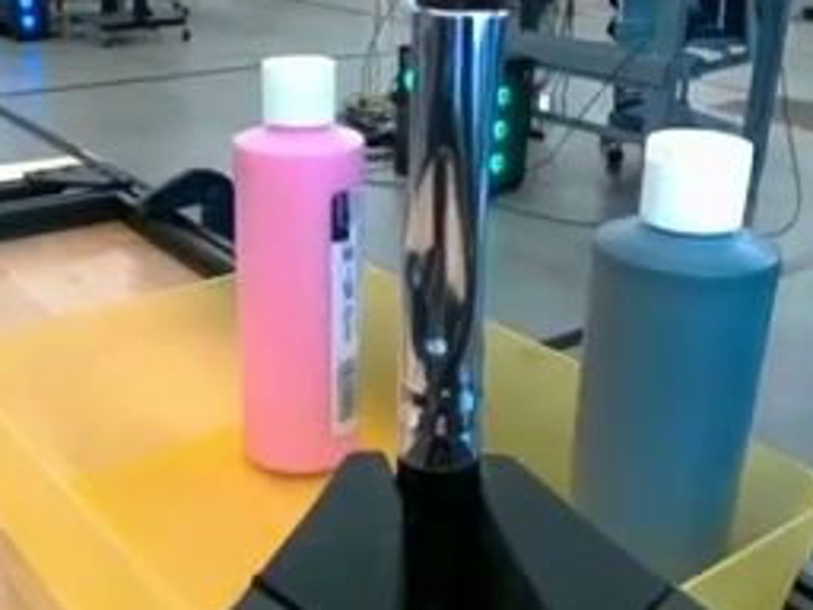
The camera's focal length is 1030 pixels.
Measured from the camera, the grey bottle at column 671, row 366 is 22.8 centimetres away.
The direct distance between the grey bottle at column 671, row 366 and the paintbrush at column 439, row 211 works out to 15.1 centimetres.
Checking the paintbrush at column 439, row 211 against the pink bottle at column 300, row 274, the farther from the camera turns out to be the pink bottle.
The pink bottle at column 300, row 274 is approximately 4.7 centimetres in width.
